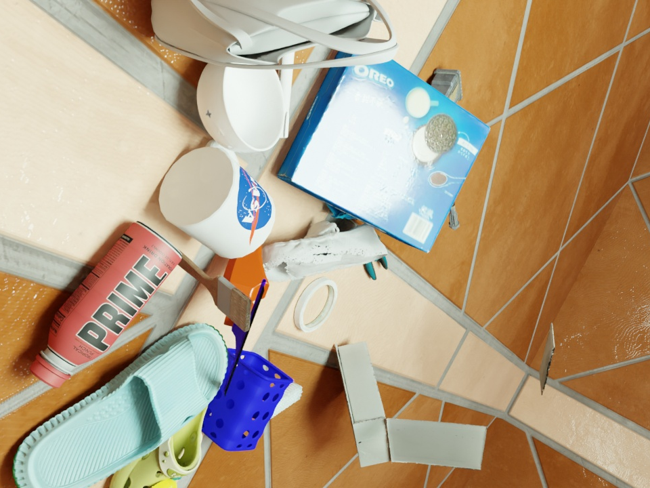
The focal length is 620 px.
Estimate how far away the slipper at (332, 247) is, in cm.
89.2
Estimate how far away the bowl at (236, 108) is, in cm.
64.2
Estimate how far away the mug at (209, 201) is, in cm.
67.5
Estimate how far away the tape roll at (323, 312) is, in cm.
99.4
